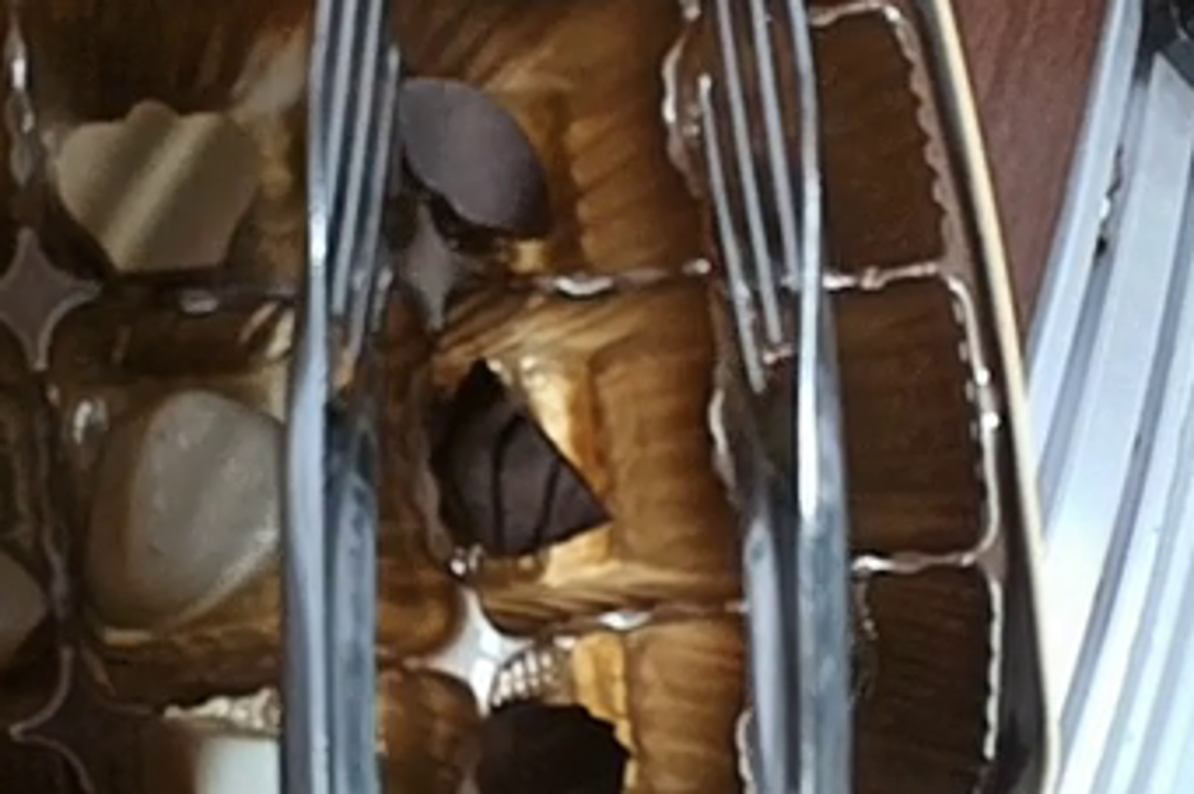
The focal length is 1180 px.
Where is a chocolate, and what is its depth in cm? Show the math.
Location: (509, 491)
Edges: (440, 414), (548, 543)
Span in the image = √((548 - 440)² + (543 - 414)²) = 168 px
Physical span ≈ 2.3 cm
Distance = focal length × physical span / span in the image = 1180 × 2.3 / 168 = 16.2 cm
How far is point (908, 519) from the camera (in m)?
0.170
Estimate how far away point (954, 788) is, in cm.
17.2
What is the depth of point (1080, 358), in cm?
25.5
